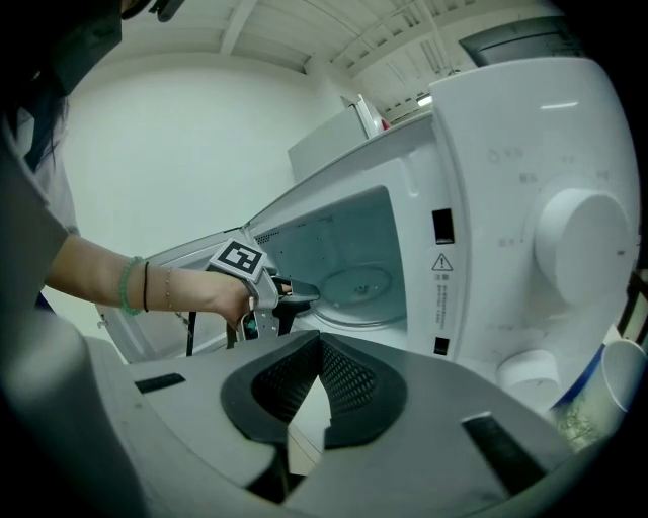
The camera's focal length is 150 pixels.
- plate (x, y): <354, 288>
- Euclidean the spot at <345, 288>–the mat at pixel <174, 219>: not in the image
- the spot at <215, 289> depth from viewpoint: 16.3cm
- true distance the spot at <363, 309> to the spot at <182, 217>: 84.7cm
